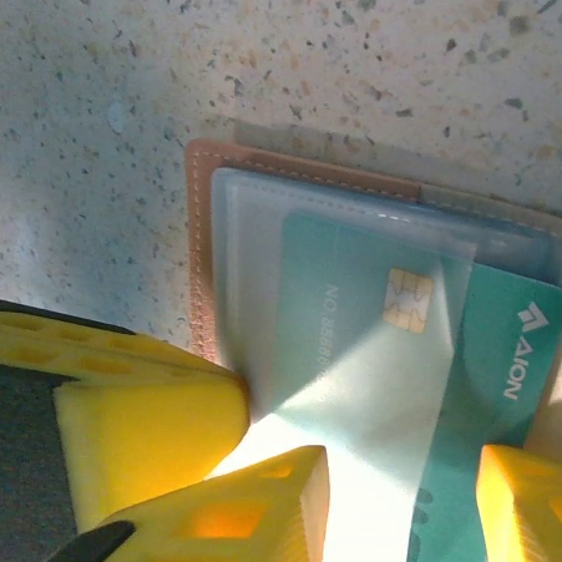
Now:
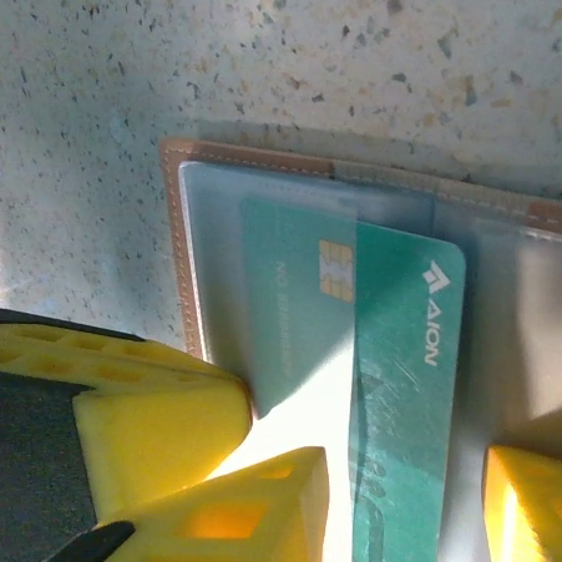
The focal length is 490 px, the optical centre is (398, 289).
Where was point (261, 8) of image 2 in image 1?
[340, 5]
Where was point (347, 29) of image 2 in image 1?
[453, 43]
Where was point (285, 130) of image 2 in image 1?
[356, 142]
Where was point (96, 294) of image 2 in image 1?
[63, 299]
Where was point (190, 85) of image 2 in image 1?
[229, 79]
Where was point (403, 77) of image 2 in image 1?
[518, 103]
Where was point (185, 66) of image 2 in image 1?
[225, 57]
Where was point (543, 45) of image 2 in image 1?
out of view
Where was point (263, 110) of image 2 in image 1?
[328, 117]
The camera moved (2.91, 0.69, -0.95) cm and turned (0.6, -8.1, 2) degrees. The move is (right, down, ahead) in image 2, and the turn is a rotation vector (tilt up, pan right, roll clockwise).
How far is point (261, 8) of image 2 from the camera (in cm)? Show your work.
Same point in image 1: (340, 5)
Lens distortion: small
With the camera's turn undone = (340, 5) rotated by (-0.6, 8.1, -2) degrees = (400, 15)
Disparity in x = 400 - 261 = 139 px
Pixels from centre = 400 - 398 = 2 px
Depth = (focal length * move right - pixels from centre * move ahead) / disparity = (490 * 2.91 - 2 * (-0.95)) / 139 = (1425.9 - (-1.9)) / 139 = 1427.8 / 139 = 10.3 cm
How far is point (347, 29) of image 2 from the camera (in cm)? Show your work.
Same point in image 1: (453, 43)
Lens distortion: small
With the camera's turn undone = (453, 43) rotated by (-0.6, 8.1, -2) degrees = (515, 40)
Disparity in x = 515 - 347 = 168 px
Pixels from centre = 515 - 398 = 117 px
Depth = (focal length * move right - pixels from centre * move ahead) / disparity = (490 * 2.91 - 117 * (-0.95)) / 168 = (1425.9 - (-111.15)) / 168 = 1537.05 / 168 = 9.1 cm
